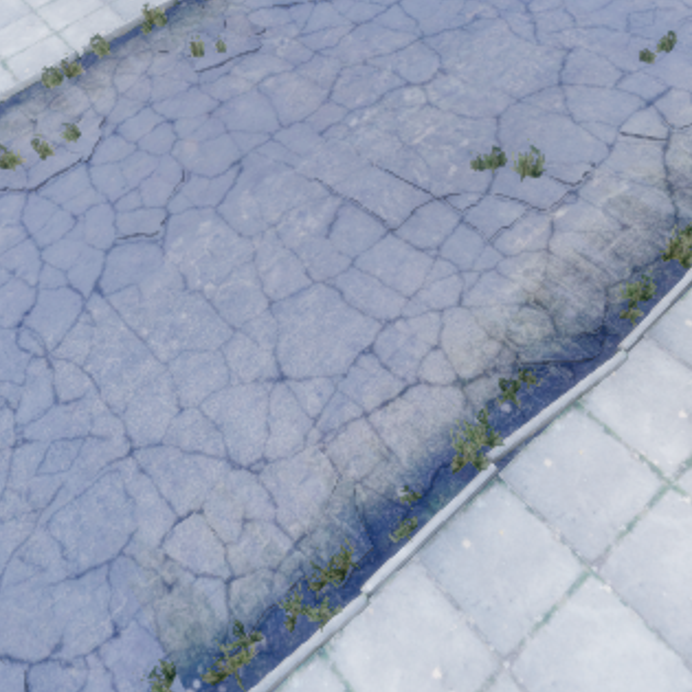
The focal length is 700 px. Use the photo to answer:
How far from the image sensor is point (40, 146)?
9.35 m

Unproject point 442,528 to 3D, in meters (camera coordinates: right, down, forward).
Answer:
(0.81, 1.46, 6.37)

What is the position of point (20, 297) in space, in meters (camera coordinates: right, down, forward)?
(-3.85, -0.62, 8.32)

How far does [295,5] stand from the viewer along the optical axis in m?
10.4

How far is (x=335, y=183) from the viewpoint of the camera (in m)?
8.39

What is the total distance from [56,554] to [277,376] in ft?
8.26

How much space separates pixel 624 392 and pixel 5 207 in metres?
7.82

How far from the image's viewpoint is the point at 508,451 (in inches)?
257

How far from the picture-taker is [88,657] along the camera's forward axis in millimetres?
6348

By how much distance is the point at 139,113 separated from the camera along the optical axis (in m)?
9.67

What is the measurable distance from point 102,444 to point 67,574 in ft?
3.82

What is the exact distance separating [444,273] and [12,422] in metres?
4.78

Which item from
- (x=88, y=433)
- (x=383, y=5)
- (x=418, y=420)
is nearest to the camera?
(x=418, y=420)

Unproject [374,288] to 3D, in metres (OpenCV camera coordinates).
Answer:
(0.31, -0.66, 7.62)

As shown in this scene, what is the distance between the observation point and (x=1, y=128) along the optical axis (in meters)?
9.91

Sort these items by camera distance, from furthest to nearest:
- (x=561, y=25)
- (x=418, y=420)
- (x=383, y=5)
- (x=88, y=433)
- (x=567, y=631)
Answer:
(x=383, y=5) → (x=561, y=25) → (x=88, y=433) → (x=418, y=420) → (x=567, y=631)

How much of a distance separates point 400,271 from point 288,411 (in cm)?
193

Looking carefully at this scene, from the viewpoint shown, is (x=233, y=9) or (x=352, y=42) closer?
(x=352, y=42)

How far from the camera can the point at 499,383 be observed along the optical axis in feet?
22.2

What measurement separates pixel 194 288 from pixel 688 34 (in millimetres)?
7214

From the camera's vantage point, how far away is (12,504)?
7.09m

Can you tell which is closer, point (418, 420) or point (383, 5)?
point (418, 420)
